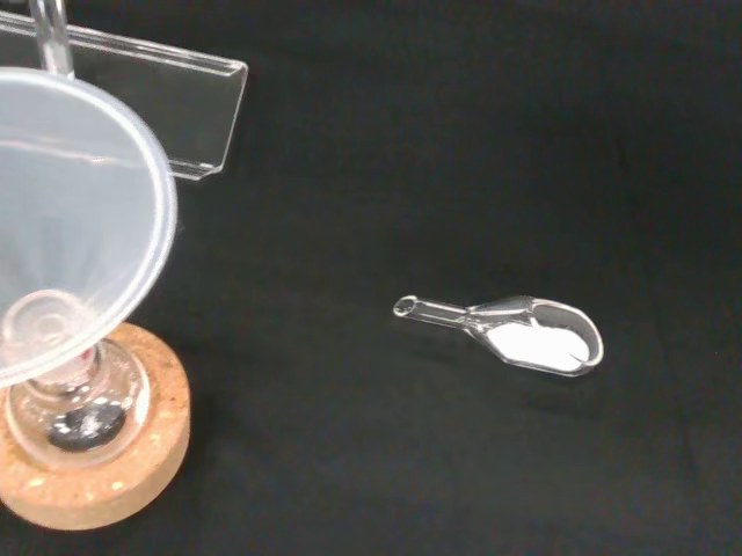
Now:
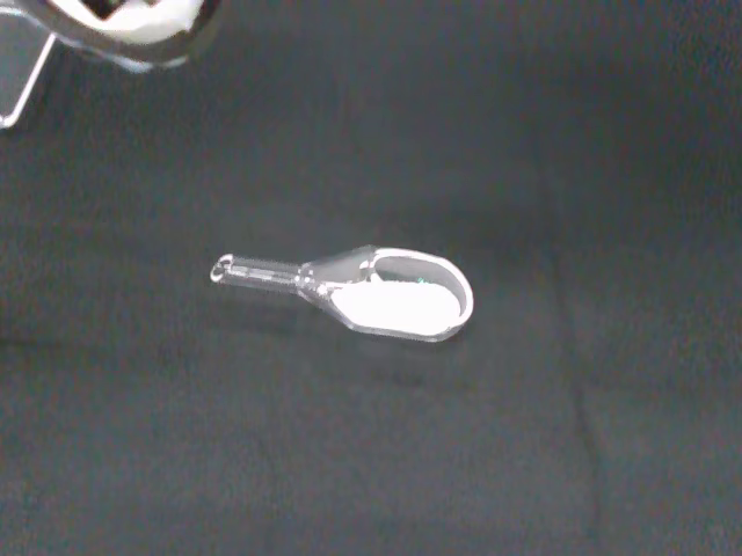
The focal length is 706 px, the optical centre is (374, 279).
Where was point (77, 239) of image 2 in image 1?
[281, 272]
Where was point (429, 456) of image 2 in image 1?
[570, 471]
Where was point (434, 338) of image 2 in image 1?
[571, 374]
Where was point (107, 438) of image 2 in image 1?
[325, 438]
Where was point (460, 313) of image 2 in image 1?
[591, 355]
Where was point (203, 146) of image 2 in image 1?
[369, 197]
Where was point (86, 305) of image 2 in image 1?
[295, 328]
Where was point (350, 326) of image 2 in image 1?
[504, 359]
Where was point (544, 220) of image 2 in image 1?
[645, 279]
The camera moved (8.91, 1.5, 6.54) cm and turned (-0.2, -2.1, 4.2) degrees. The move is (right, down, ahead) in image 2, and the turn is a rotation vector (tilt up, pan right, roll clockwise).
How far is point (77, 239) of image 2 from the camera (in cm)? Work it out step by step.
In image 1: (281, 272)
Lens distortion: small
Without the rotation = (281, 272) rotated by (0.2, 2.1, -4.2) degrees = (307, 275)
Shift in x = 307 − 77 = 230 px
Pixels from centre = 307 − 374 = -67 px
Depth = (focal length × move right − pixels from centre × move ahead) / shift = (706 × 8.91 − (-67) × 6.54) / 230 = (6290.46 − (-438.18)) / 230 = 6728.64 / 230 = 29.3 cm
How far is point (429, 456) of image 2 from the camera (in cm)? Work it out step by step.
In image 1: (570, 471)
Lens distortion: small
Without the rotation = (570, 471) rotated by (0.2, 2.1, -4.2) degrees = (612, 455)
Shift in x = 612 − 429 = 183 px
Pixels from centre = 612 − 374 = 238 px
Depth = (focal length × move right − pixels from centre × move ahead) / shift = (706 × 8.91 − 238 × 6.54) / 183 = (6290.46 − 1556.52) / 183 = 4733.94 / 183 = 25.9 cm
